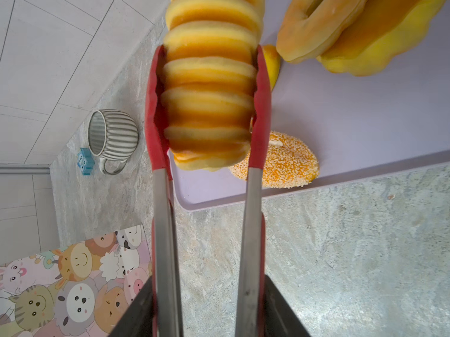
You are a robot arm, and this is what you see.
Gripper needs clearance from the tray near (422,115). Right or left? -> Left.
Could the fingertips reach the ribbed grey mug by traveling at most 52 centimeters in a straight line? -> Yep.
Which vertical image direction gets the gripper out of the way of the tray near (422,115)? -> Down.
Would getting the ribbed grey mug to the tray near (422,115) involve moving it closer to the camera or farther from the camera? -> Closer.
